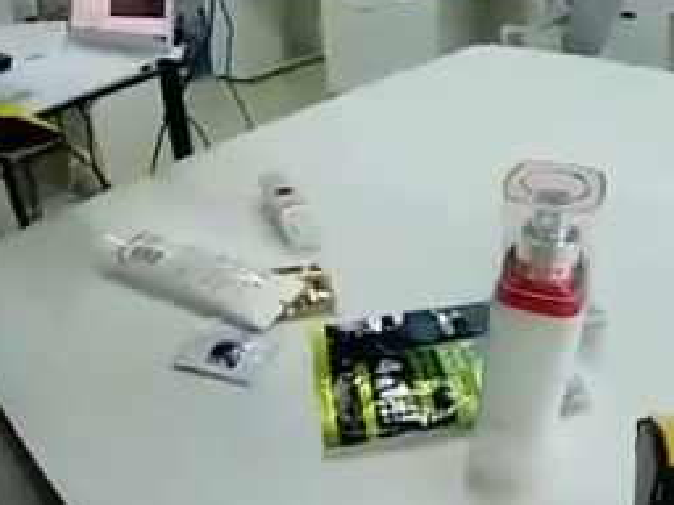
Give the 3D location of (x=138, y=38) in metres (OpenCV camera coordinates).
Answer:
(-0.272, -0.290, 0.686)

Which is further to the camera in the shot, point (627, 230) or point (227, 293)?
point (627, 230)

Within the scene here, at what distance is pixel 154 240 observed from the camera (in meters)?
0.458

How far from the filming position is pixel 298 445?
30.7cm

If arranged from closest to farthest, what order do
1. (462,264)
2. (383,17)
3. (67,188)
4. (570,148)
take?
(462,264) → (570,148) → (67,188) → (383,17)

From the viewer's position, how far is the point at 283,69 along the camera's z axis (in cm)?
394.9

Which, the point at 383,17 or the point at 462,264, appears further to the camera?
the point at 383,17

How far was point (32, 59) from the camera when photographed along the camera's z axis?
0.756m

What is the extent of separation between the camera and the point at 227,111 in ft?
10.570

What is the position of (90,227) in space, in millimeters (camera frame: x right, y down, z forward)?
(-260, -22, 548)

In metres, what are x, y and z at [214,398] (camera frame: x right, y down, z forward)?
(-0.077, 0.094, 0.341)

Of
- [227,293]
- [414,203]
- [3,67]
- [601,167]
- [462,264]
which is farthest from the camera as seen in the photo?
[3,67]

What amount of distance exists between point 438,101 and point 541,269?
680mm

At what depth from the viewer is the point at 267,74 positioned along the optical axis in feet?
12.735

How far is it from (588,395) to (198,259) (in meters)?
0.306

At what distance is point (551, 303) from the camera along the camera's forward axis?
0.203 metres

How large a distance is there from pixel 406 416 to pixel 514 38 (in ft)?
8.208

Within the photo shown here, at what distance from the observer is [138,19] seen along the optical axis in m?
0.675

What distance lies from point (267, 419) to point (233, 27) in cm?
367.7

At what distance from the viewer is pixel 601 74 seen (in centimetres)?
94.2

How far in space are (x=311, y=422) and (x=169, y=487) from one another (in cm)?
9.2

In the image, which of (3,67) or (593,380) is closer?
(593,380)

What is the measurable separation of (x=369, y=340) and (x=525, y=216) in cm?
19.7
